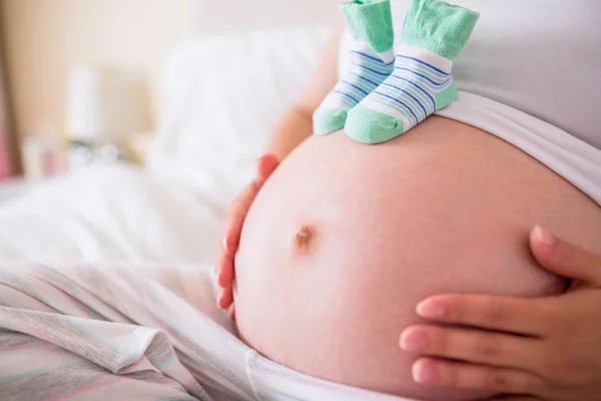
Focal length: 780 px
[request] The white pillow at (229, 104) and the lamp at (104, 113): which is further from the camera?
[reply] the lamp
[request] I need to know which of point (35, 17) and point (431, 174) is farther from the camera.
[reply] point (35, 17)
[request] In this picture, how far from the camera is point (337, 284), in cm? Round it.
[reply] 87 cm
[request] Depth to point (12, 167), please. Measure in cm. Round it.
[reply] 336 cm
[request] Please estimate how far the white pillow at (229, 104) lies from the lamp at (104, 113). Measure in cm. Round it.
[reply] 85 cm
